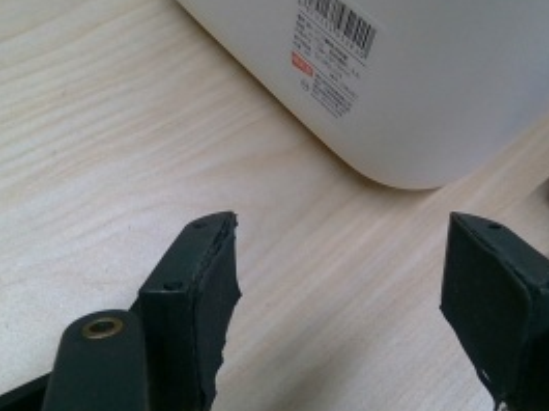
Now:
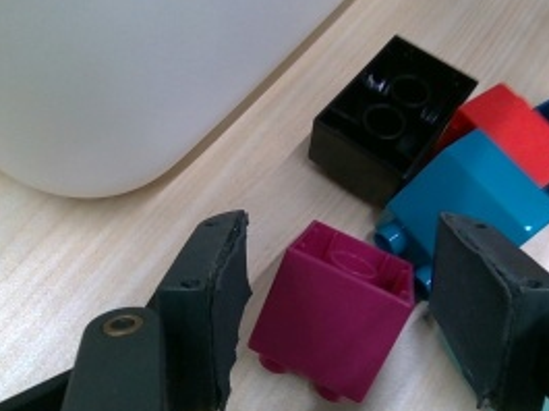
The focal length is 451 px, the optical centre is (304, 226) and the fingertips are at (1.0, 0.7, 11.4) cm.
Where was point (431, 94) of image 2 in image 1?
out of view
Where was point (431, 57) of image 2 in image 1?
out of view
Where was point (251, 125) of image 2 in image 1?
[503, 158]
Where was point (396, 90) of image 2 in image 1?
out of view
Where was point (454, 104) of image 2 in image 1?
out of view
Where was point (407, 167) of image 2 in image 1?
out of view
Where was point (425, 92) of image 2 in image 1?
out of view
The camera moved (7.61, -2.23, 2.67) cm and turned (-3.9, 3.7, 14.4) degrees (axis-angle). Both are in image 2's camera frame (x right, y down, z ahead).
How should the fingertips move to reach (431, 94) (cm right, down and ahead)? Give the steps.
In image 1: out of view, so can't triangulate
Depth by eye ≈ 14.3 cm
Right of the camera = (x − centre x) × depth ÷ focal length = (431 − 304) × 14.3 ÷ 451 = 4.0 cm
Down from the camera = (y − centre y) × depth ÷ focal length = (94 − 226) × 14.3 ÷ 451 = -4.2 cm
From the fingertips = (right, down, depth) − fingertips = (4.0, -4.2, 14.3) − (1.0, 0.7, 11.4) = (3.0, -4.9, 2.9) cm
Between the fingers? no
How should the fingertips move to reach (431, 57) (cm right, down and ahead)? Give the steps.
In image 1: out of view, so can't triangulate
Depth by eye ≈ 14.5 cm
Right of the camera = (x − centre x) × depth ÷ focal length = (431 − 304) × 14.5 ÷ 451 = 4.1 cm
Down from the camera = (y − centre y) × depth ÷ focal length = (57 − 226) × 14.5 ÷ 451 = -5.4 cm
From the fingertips = (right, down, depth) − fingertips = (4.1, -5.4, 14.5) − (1.0, 0.7, 11.4) = (3.1, -6.1, 3.1) cm
Between the fingers? no
